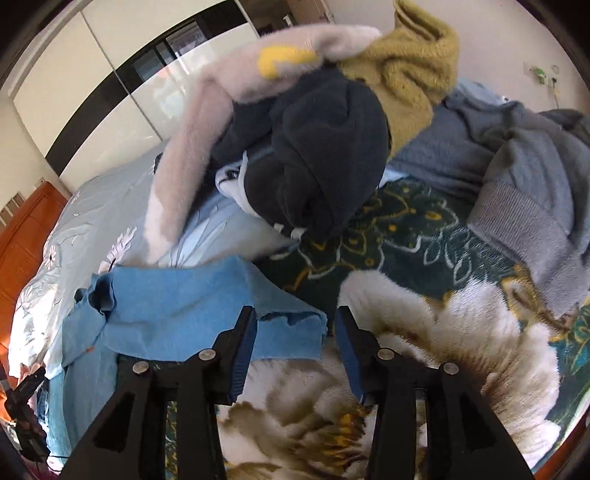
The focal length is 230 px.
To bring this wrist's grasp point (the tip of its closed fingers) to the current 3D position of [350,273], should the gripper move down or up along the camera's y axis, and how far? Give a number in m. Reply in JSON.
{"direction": "up", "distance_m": 0.022}

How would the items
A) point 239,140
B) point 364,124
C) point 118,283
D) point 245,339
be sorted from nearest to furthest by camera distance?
point 245,339 < point 364,124 < point 239,140 < point 118,283

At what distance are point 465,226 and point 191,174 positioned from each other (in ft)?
0.869

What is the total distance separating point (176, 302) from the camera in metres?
0.202

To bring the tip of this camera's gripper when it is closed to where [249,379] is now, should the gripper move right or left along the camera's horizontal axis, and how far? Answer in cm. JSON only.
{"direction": "left", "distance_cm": 3.5}

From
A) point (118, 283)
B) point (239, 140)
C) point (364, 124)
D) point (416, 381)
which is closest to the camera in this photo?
point (416, 381)

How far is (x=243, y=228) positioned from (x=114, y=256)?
1.251 ft

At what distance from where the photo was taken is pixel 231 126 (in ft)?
0.666

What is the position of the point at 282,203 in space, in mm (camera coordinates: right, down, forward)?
(-9, -40, 175)

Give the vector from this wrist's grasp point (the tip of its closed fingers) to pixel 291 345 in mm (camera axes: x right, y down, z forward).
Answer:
(-3, 23, 12)

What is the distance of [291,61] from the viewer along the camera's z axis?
0.392 ft

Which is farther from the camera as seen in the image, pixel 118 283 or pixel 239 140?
pixel 118 283

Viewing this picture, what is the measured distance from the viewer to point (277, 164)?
0.619ft

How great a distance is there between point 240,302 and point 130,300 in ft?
0.623

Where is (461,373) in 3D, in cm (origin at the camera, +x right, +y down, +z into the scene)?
(6.1, 4.3, 5.7)

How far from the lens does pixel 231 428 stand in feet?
0.427

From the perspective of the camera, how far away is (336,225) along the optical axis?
0.169 metres

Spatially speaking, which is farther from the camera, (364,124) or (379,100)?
(379,100)

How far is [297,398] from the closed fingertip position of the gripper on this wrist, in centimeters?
6.0

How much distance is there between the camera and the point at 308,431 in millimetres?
114

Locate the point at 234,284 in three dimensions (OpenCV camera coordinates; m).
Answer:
(-0.042, 0.021, 0.157)

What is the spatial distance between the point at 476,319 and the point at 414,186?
0.446ft

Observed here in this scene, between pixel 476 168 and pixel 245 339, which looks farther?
pixel 476 168

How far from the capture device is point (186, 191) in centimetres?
21.9

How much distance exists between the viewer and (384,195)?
19.9cm

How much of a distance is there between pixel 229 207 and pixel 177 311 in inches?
5.14

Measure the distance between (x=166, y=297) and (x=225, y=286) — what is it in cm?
10.2
